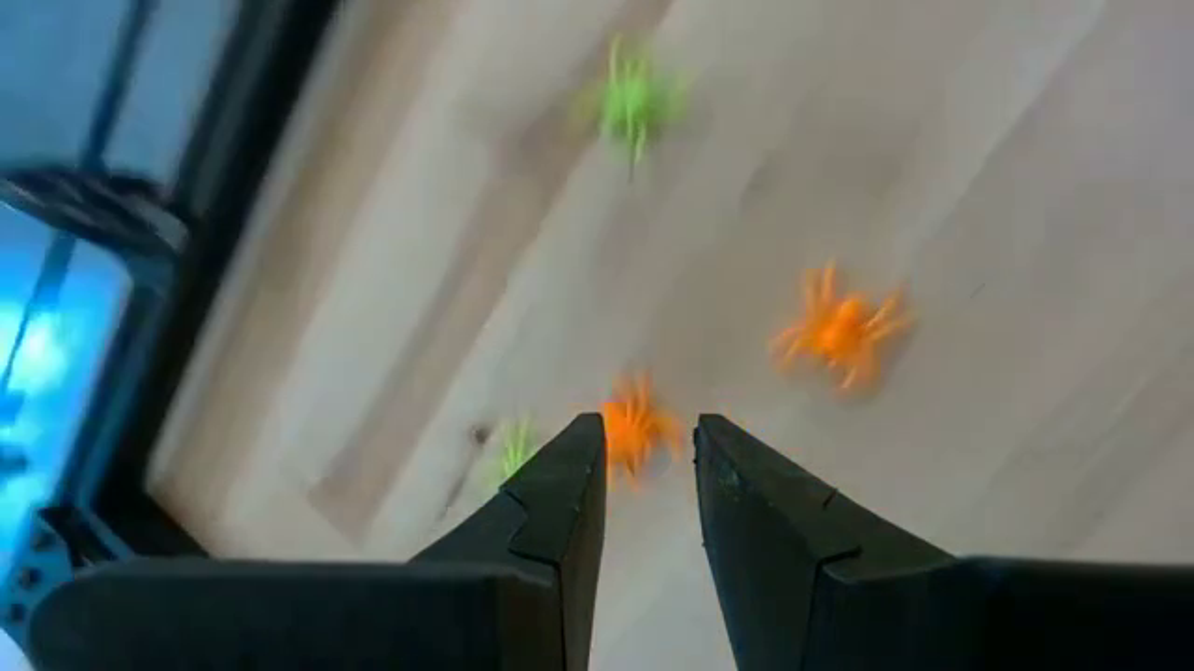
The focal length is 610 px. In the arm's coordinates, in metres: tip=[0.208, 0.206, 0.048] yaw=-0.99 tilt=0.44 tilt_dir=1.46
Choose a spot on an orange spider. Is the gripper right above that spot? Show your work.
Orange spider: pixel (640, 425)
Where the gripper would land: (712, 395)
Offset right in the image: about -0.020 m
Offset up in the image: about -0.010 m
Image right, in the arm's axes = (cos(yaw), sin(yaw)) = (cos(-0.99), sin(-0.99)) = (0.549, -0.836)
Image up, in the arm's axes = (-sin(yaw), cos(yaw)) = (0.836, 0.549)
Move = offset right * image right + offset up * image up = -0.020 * (0.549, -0.836) + (-0.010) * (0.836, 0.549) = (-0.019, 0.011) m
New position = tip + move = (0.208, 0.206) + (-0.019, 0.011) = (0.189, 0.217) m
Length of the move = sqrt((-0.019)^2 + 0.011^2) = 0.022 m
Lined up (within 0.02 m)? 0.022 >= 0.02, so no
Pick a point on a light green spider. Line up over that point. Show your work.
Light green spider: pixel (519, 429)
Where the gripper would land: (712, 395)
Offset right in the image: about -0.058 m
Offset up in the image: about -0.013 m
Image right, in the arm's axes = (cos(yaw), sin(yaw)) = (cos(-0.99), sin(-0.99)) = (0.549, -0.836)
Image up, in the arm's axes = (-sin(yaw), cos(yaw)) = (0.836, 0.549)
Move = offset right * image right + offset up * image up = -0.058 * (0.549, -0.836) + (-0.013) * (0.836, 0.549) = (-0.043, 0.041) m
New position = tip + move = (0.208, 0.206) + (-0.043, 0.041) = (0.165, 0.247) m
Length of the move = sqrt((-0.043)^2 + 0.041^2) = 0.059 m
Already lined up (within 0.02 m)? 0.059 >= 0.02, so no
